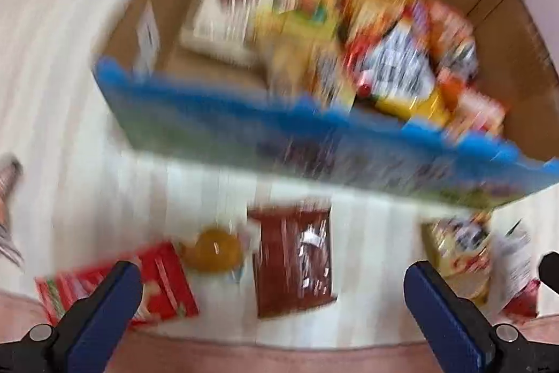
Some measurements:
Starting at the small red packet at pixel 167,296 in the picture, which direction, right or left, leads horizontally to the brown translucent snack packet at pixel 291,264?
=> Right
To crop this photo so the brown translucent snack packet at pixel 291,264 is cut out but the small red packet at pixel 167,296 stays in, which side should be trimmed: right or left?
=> Right
